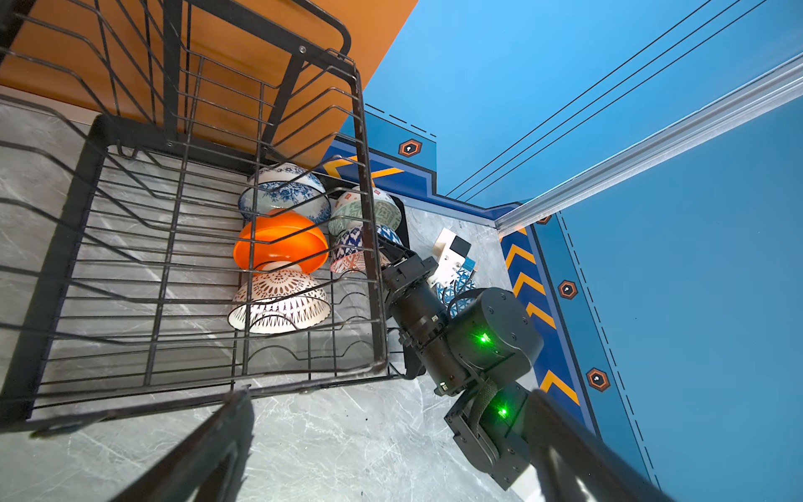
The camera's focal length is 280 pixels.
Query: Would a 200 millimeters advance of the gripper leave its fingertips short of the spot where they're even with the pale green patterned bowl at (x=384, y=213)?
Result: Yes.
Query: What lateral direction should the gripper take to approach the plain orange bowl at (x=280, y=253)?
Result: left
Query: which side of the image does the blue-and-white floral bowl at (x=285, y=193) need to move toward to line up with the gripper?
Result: right
